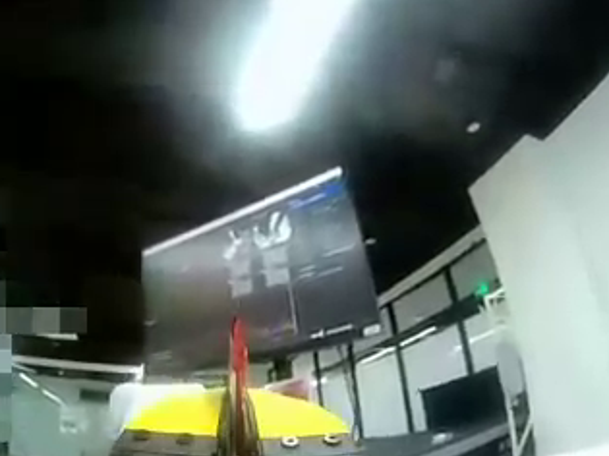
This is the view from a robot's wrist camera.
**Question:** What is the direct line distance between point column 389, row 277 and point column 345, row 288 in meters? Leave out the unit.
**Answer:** 3.90

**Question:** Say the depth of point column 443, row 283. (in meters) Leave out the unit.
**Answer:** 4.31

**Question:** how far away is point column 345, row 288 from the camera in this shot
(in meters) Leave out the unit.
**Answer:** 0.77

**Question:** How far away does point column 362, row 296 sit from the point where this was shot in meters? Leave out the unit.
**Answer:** 0.75

